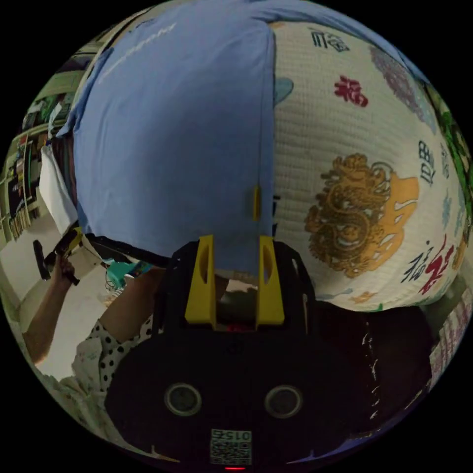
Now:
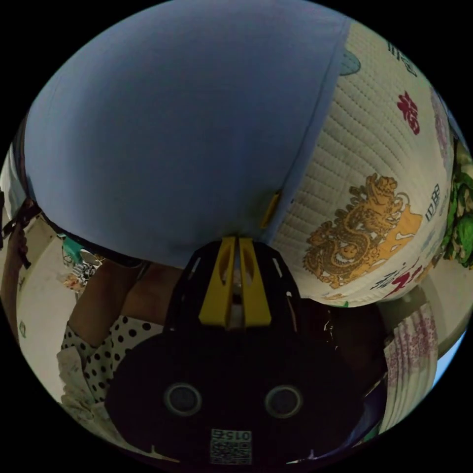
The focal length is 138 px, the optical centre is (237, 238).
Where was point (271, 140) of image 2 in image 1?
[249, 161]
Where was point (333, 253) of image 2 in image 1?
[334, 237]
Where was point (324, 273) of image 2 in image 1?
[334, 259]
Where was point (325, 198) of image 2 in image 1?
[303, 189]
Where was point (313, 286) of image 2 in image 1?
[329, 278]
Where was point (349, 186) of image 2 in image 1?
[319, 174]
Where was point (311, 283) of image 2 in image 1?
[326, 275]
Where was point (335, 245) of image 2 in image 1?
[333, 229]
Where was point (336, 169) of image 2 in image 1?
[303, 165]
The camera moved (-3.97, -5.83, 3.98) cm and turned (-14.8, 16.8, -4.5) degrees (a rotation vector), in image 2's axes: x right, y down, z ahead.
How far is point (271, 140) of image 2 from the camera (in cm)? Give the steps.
Match in image 1: (249, 161)
Lens distortion: too large to triangulate
Estimated depth ≈ 7.6 cm
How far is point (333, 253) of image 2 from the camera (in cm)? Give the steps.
Match in image 1: (334, 237)
Lens distortion: too large to triangulate
Estimated depth ≈ 15.0 cm
